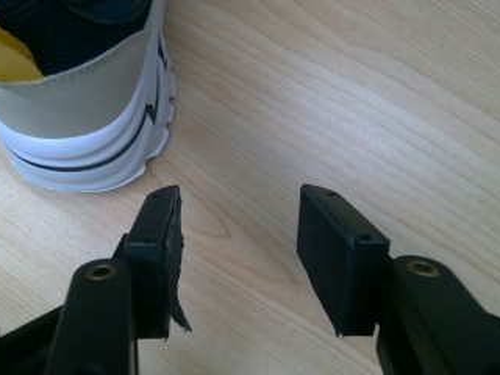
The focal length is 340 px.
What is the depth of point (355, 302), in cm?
7.5
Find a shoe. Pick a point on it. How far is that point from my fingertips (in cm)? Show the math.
Where the fingertips would meet: at (238, 207), depth ≈ 11.2 cm
Shoe: at (80, 121), depth ≈ 12.2 cm
Forward = object depth - fingertip depth = 12.2 - 11.2 = 1.0 cm
Right of the fingertips ≈ -5.6 cm
Down from the fingertips ≈ -3.0 cm
Straight-line distance = √(forward² + right² + down²) = √(1.0² + (-5.6)² + (-3.0)²) = 6.4 cm
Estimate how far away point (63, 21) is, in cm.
8.8
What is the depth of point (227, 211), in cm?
17.1
